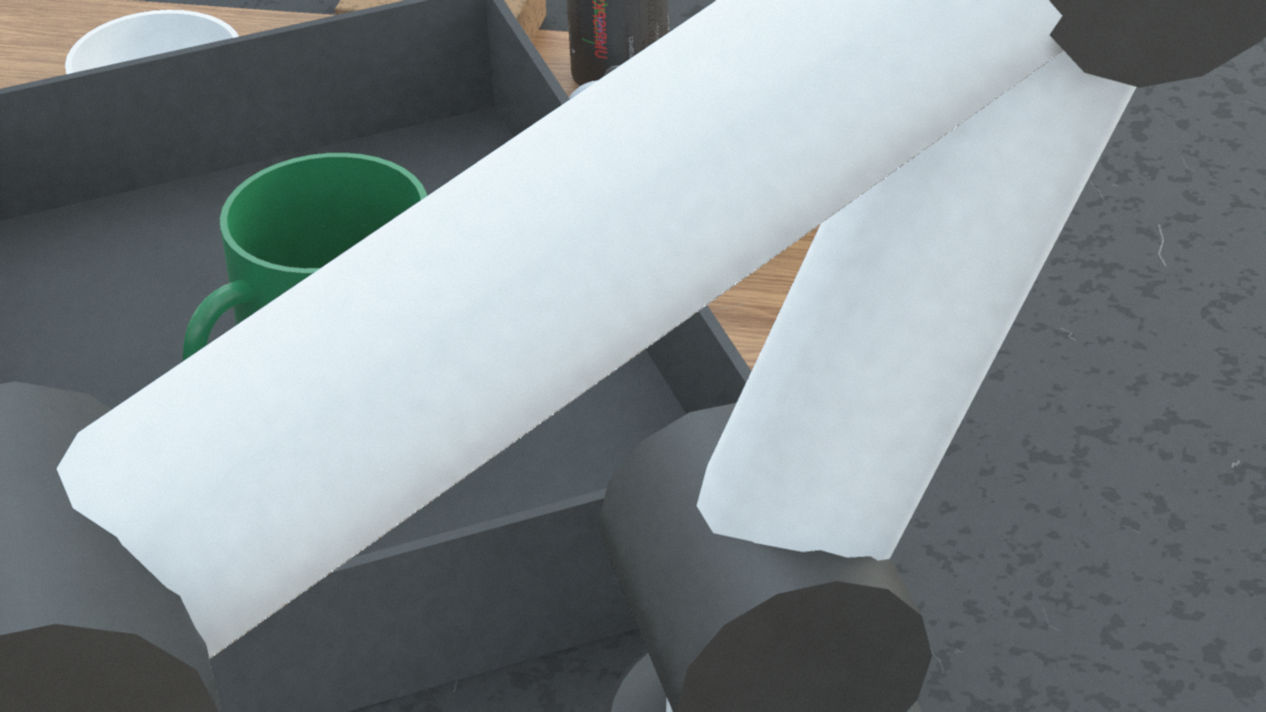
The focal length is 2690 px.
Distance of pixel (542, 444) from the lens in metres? 1.20m
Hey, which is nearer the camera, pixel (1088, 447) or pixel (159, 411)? Pixel (159, 411)
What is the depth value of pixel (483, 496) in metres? 1.17m
